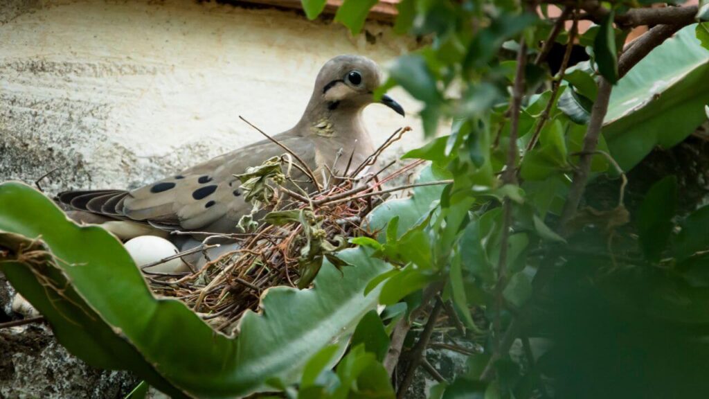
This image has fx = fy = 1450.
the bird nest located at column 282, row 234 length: 154 mm
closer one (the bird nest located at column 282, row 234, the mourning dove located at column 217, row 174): the bird nest
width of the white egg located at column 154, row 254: 21 mm
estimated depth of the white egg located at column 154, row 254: 859 mm
